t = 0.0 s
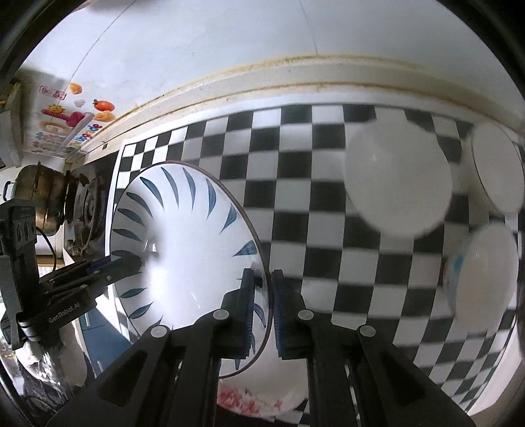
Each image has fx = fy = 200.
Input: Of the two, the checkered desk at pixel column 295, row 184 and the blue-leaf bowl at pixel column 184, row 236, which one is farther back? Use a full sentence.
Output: When the checkered desk at pixel column 295, row 184 and the blue-leaf bowl at pixel column 184, row 236 are compared by camera distance, the farther is the checkered desk.
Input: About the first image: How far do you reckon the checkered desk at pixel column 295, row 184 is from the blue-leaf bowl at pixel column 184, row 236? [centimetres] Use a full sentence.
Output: A straight line from the checkered desk at pixel column 295, row 184 to the blue-leaf bowl at pixel column 184, row 236 would be 14.2 cm long.
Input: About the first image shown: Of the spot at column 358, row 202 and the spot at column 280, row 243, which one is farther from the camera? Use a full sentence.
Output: Comparing the spot at column 280, row 243 with the spot at column 358, row 202, the object at greater depth is the spot at column 280, row 243.
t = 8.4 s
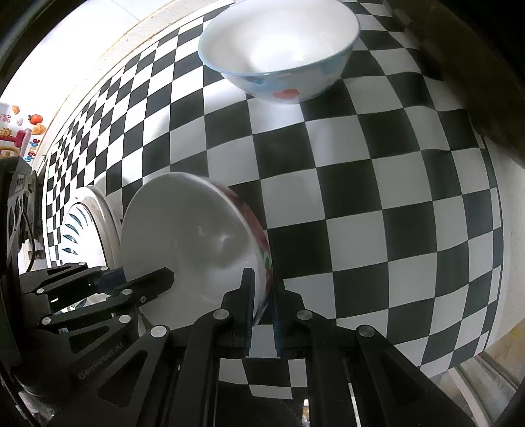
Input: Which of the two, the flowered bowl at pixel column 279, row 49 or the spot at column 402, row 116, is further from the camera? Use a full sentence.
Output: Comparing how far the flowered bowl at pixel column 279, row 49 and the spot at column 402, row 116 are from the camera, the farther is the flowered bowl at pixel column 279, row 49.
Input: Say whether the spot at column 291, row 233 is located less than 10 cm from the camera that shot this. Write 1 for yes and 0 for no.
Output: 0
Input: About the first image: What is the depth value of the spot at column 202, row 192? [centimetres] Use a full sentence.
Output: Relative to the camera, the spot at column 202, row 192 sits at a depth of 13.3 cm.
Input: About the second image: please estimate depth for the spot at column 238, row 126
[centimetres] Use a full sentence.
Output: In camera coordinates, the spot at column 238, row 126 has a depth of 15.7 cm.
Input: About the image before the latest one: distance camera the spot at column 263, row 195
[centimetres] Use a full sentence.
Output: The distance between the lens and the spot at column 263, row 195 is 24.8 cm.
